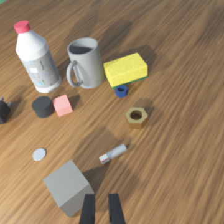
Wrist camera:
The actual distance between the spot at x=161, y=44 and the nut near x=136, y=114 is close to 0.257 meters.
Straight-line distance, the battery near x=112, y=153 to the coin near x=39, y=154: 0.145 meters.
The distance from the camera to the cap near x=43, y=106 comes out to 0.453 meters.
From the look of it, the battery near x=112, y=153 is 0.374 meters from the camera.
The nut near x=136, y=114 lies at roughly 0.432 meters from the camera.
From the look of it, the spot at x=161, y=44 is 0.588 meters from the camera.
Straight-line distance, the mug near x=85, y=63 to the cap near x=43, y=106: 0.130 meters.
